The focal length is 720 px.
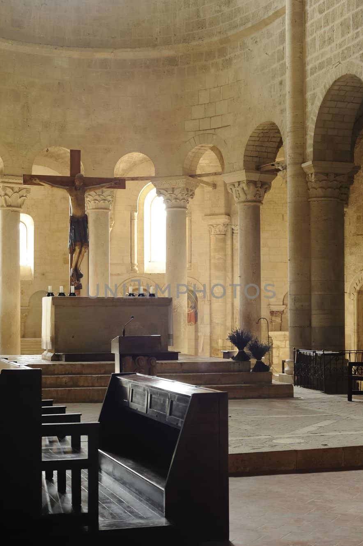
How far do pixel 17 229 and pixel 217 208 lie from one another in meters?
7.96

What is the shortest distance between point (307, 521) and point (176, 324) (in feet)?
46.2

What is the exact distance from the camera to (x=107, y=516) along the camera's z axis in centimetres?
467

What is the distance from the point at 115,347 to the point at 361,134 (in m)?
11.9

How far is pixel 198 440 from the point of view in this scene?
456cm

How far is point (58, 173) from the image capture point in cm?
2430

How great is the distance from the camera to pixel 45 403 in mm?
6087

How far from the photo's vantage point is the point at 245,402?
11732mm

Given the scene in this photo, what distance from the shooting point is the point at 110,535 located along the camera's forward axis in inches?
171

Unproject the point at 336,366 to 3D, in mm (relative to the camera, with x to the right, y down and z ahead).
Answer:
(3089, 1875, 14354)

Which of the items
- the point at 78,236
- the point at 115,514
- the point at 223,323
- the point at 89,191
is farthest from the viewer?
the point at 223,323

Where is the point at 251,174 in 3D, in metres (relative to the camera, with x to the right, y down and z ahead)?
(1.74, -2.47, 18.08)

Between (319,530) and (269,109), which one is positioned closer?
(319,530)

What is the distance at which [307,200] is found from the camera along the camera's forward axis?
51.8ft

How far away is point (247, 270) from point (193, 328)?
6919 millimetres

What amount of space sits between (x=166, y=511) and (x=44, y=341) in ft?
34.7

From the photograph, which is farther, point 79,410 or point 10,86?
point 10,86

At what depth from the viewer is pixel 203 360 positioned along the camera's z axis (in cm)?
1366

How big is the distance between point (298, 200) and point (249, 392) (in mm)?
5114

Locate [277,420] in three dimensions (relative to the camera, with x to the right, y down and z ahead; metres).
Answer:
(1.28, 1.96, 9.56)

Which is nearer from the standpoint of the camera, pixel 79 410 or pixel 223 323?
pixel 79 410

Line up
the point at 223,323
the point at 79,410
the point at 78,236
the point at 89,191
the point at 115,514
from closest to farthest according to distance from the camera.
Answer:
the point at 115,514, the point at 79,410, the point at 78,236, the point at 89,191, the point at 223,323

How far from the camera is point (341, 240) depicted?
51.7ft
